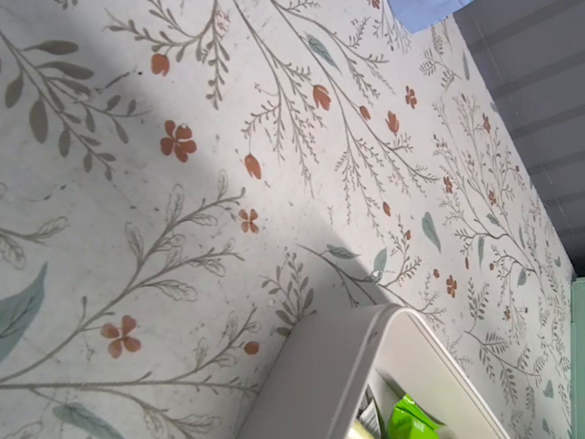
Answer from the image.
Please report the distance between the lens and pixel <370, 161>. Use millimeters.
Around 306 mm.

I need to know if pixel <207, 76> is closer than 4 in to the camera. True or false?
false

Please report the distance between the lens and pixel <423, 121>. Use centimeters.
Looks like 36.8 cm.

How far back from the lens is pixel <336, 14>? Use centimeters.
The depth is 31.4 cm.

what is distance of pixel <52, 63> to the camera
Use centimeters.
Roughly 18.4 cm.

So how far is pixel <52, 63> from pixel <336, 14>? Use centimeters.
Straight line: 18.9 cm.

